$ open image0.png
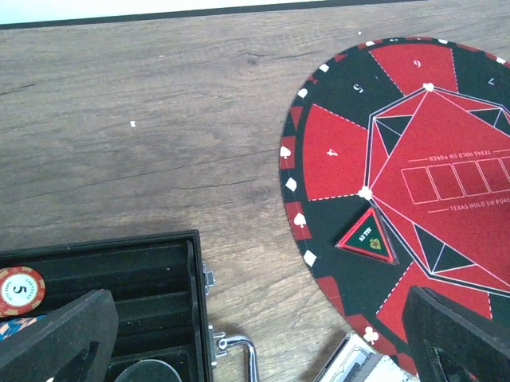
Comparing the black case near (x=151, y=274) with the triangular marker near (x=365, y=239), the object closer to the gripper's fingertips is the black case.
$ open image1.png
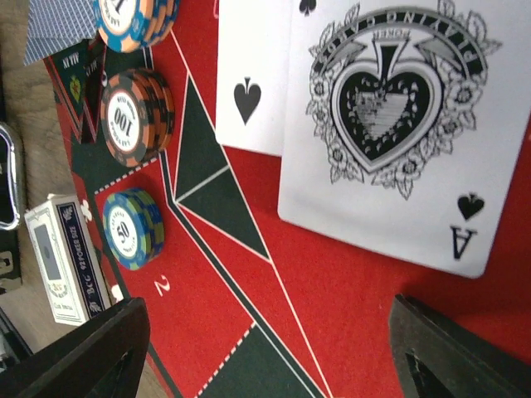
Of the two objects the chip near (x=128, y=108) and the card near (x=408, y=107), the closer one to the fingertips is the card.
